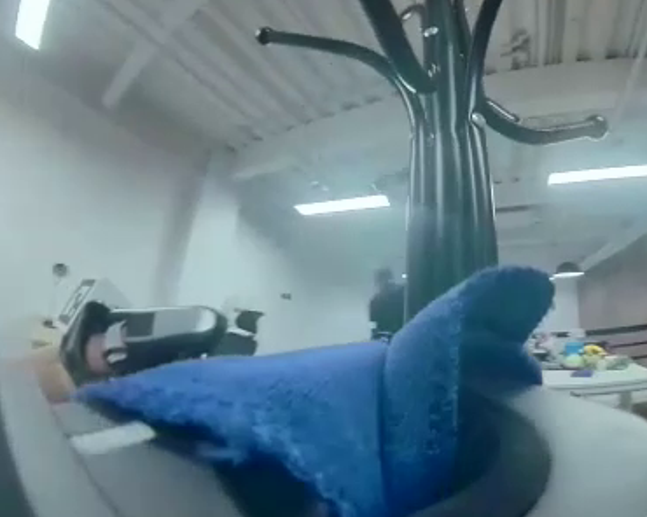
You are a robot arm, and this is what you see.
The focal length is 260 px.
Q1. Which has the lower depth value, pixel column 182, row 276 or the pole at pixel column 450, row 187?
A1. the pole at pixel column 450, row 187

Q2. Which has the lower depth value, pixel column 537, row 257 or pixel column 541, row 58?
A2. pixel column 541, row 58

Q3. Which has the lower depth value, pixel column 345, row 75 or pixel column 563, row 30?
A3. pixel column 563, row 30

Q4. Which has the lower depth value, pixel column 436, row 68 or pixel column 256, row 187?
A4. pixel column 436, row 68

Q5. need distance pixel column 345, row 75 to the pole at pixel column 450, row 187
A5. approximately 2.25 metres

